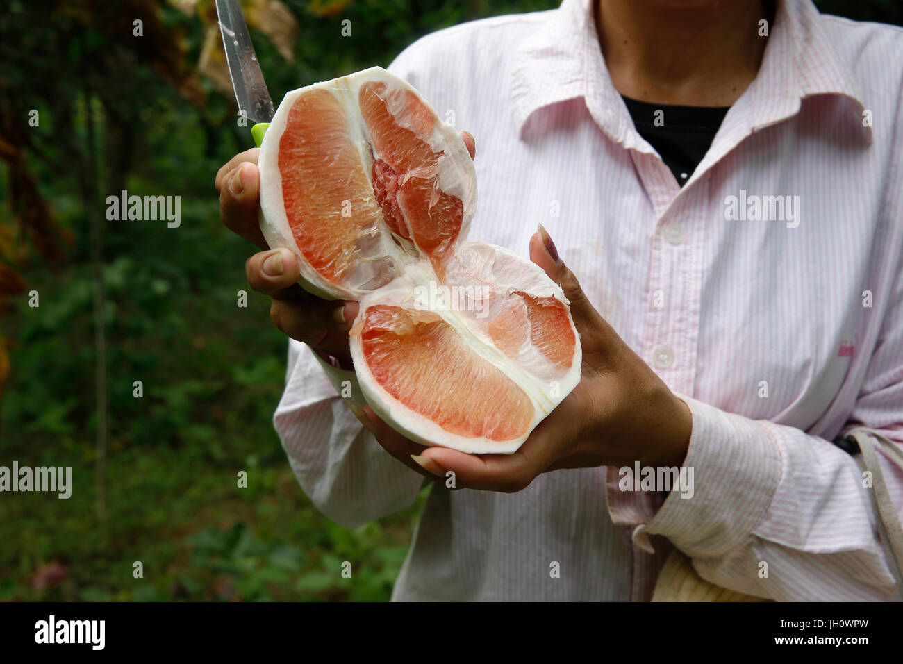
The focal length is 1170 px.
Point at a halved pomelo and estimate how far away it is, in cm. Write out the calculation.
Pixel: (412, 264)
Opposite edges: (301, 89), (524, 438)
Size in the image = sqrt((524 - 301)^2 + (438 - 89)^2) = 414 px
Real size ≈ 25.5 cm
Depth = focal length * real size / size in the image = 1170 * 25.5 / 414 = 72.1 cm
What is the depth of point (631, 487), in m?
0.782
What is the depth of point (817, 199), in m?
0.817
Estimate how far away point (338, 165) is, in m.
0.717
